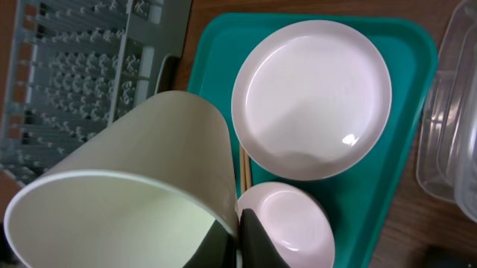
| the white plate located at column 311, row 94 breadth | 0.184 m |
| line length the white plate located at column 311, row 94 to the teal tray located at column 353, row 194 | 0.124 m |
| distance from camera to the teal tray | 0.265 m |
